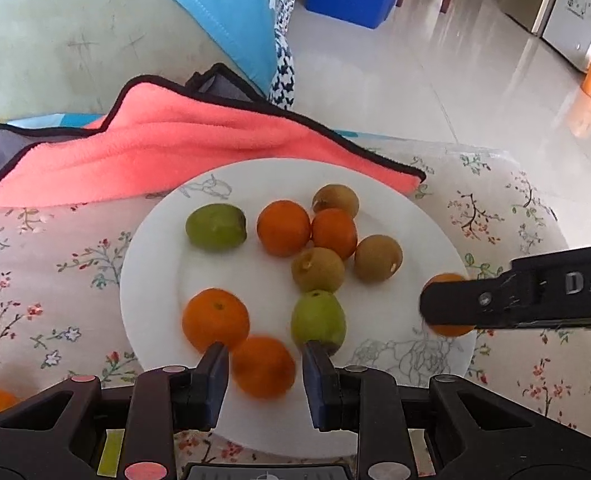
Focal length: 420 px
Operator: Please tell me the depth of pixel (97, 127) as seen from the camera.
Robot: 12.1 inches
Operator: At what distance from the camera does pixel (367, 242) appear?
Robot: 9.3 inches
Operator: How far into the scene is pixel (356, 16), counting from the camera?
Robot: 60.8 inches
Operator: depth of pixel (566, 19) relative to pixel (380, 9), how much more
Robot: 20.0 inches
Operator: Depth ordering question: pixel (489, 436) in front of pixel (209, 145) relative to the camera? Write 1 for yes and 0 for no.
Robot: 1
Operator: What is the distance between pixel (489, 436) and pixel (356, 16), measured point to point?
Robot: 70.1 inches
Operator: Estimate how far pixel (97, 127) lies from pixel (566, 19) in the physical scene.
Robot: 114.6 inches
Operator: Using depth, how far is pixel (380, 9) from pixel (209, 145)?
Robot: 60.9 inches
